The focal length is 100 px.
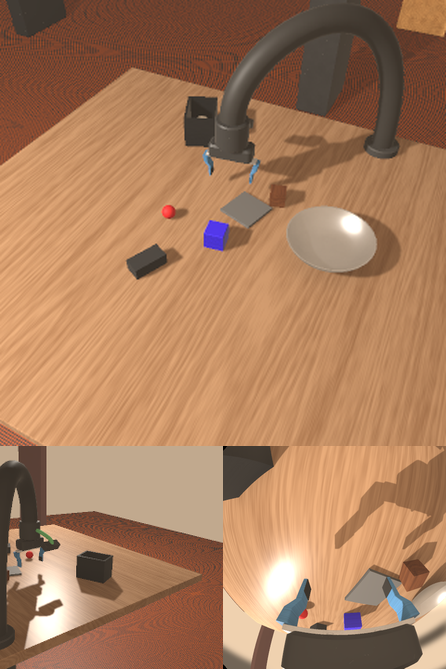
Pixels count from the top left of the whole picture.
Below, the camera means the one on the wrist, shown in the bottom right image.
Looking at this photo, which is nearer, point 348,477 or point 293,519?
point 348,477

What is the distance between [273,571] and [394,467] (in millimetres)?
242

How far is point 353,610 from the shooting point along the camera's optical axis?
221 mm

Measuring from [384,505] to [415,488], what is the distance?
5.8cm

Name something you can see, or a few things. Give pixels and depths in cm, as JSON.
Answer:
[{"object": "block", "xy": [413, 574], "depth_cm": 11.0}, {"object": "ball", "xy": [304, 614], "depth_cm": 19.9}, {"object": "tile", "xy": [370, 588], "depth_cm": 16.3}, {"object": "bowl", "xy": [432, 598], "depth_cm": 19.9}]

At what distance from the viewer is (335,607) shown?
0.696ft

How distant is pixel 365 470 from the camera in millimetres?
75

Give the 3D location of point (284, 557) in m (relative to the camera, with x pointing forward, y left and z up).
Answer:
(0.141, 0.079, 0.000)

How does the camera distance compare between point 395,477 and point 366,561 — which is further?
point 366,561

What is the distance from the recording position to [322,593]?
0.183 metres

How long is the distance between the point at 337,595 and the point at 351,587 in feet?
0.111

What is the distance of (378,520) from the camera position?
4.18 inches

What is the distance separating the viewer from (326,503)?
0.099 meters

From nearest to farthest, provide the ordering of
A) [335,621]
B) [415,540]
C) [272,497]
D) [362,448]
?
[362,448] < [272,497] < [415,540] < [335,621]

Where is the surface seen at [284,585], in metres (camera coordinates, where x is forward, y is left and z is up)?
(0.179, 0.104, -0.058)

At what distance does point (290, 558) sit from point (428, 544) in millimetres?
233

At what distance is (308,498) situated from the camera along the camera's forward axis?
96mm

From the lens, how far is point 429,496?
7.4cm
